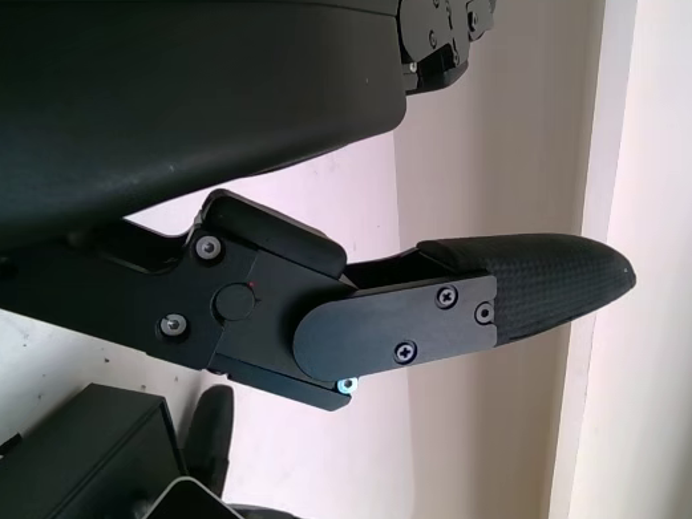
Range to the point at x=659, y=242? About 46.9 centimeters.
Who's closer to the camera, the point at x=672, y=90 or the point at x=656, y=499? Looks like the point at x=672, y=90.
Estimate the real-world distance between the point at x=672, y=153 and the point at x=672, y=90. That's roughly 5.3 centimeters.
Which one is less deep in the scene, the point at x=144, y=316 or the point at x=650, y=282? the point at x=144, y=316
